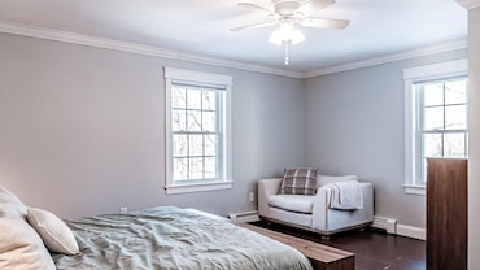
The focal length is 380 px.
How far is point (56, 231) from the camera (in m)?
2.309
